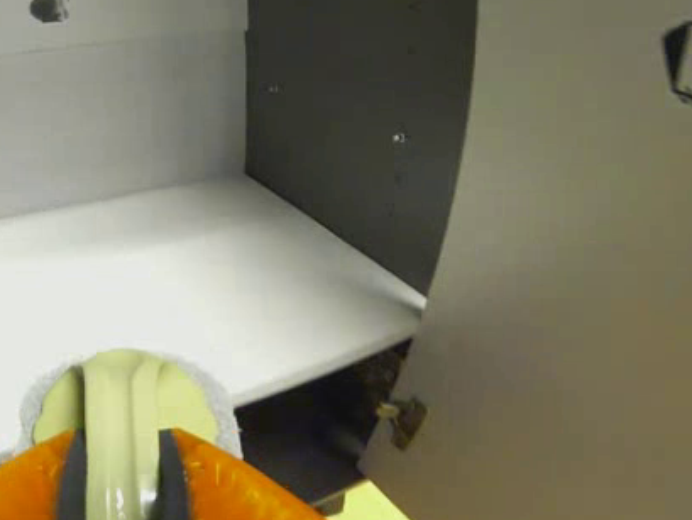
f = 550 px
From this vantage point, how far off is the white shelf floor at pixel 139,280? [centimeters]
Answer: 36.7 cm
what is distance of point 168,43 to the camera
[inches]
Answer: 17.2 in
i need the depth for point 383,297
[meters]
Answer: 0.388 m
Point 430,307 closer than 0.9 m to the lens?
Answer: Yes
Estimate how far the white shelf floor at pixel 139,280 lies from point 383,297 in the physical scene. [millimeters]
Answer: 175 mm
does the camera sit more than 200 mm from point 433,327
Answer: Yes
